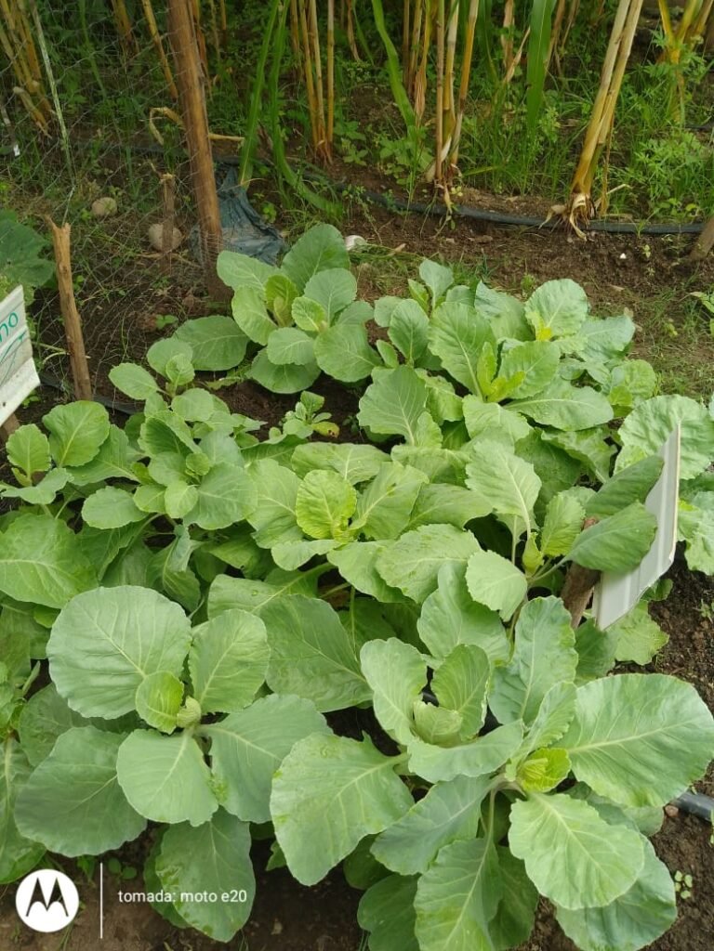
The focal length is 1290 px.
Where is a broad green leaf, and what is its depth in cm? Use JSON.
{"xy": [320, 796], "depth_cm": 174.1}
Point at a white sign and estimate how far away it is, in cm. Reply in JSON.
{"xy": [660, 551], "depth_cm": 175.6}
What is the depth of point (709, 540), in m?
2.18
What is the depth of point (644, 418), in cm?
227.7
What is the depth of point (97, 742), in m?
1.84
